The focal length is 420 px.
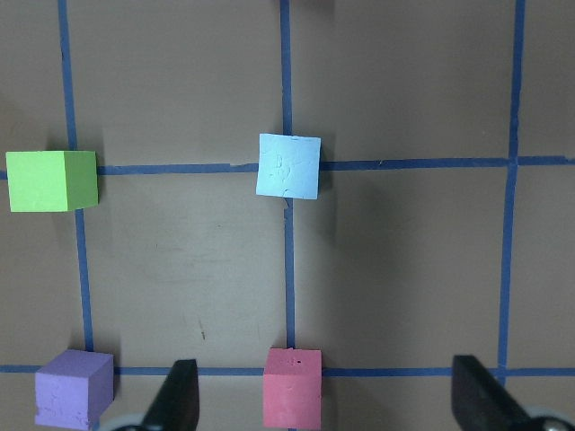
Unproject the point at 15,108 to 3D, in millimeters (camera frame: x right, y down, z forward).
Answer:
(-304, -121, 460)

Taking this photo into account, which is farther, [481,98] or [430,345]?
[430,345]

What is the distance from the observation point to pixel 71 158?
1.377 ft

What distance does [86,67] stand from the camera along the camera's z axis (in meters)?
0.45

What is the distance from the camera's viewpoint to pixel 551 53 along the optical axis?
0.43 metres

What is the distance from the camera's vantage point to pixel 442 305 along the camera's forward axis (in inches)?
18.37

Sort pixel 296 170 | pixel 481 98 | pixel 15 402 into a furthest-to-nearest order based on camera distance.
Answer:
pixel 15 402 → pixel 481 98 → pixel 296 170

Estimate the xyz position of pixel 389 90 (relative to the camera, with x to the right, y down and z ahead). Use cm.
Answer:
(10.5, -13.4, 43.9)

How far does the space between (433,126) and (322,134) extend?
11.7cm

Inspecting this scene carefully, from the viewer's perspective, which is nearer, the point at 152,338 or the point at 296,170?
the point at 296,170

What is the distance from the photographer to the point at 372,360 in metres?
0.48

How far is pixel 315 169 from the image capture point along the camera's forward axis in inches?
15.41

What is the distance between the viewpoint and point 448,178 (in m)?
0.45

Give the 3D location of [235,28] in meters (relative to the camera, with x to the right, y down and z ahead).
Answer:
(-0.057, -0.199, 0.438)

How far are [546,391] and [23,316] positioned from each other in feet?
2.02

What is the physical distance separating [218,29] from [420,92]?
223 mm

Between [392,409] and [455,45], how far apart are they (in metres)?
0.41

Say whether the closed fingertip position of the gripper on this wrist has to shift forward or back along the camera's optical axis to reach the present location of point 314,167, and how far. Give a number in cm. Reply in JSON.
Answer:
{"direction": "forward", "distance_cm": 23.1}

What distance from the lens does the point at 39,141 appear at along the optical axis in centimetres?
46.4

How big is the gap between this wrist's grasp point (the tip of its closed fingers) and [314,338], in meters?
0.33

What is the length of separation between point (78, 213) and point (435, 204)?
1.306ft

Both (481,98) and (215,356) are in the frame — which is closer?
(481,98)

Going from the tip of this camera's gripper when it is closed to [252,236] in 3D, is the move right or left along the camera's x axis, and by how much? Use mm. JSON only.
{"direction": "left", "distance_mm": 55}

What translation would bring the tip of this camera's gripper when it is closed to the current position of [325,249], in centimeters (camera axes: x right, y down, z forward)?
(2.7, -2.2, 30.4)

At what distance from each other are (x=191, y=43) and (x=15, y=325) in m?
0.39

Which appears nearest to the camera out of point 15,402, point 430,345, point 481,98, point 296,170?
point 296,170

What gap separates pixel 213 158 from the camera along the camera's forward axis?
0.46 metres
